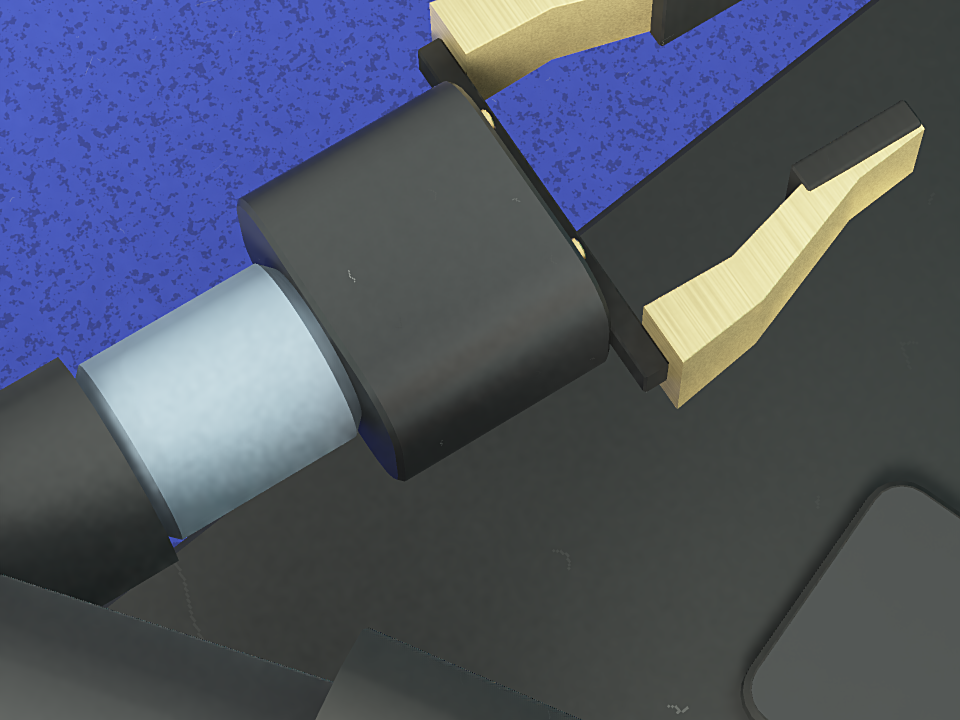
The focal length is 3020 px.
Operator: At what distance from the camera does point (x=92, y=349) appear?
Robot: 157 cm
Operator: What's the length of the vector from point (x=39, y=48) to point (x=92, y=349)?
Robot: 17 cm
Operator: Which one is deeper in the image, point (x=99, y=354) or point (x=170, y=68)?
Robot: point (x=170, y=68)
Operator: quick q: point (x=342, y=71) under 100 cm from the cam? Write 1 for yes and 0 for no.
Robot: 0
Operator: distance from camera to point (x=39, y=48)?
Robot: 162 cm
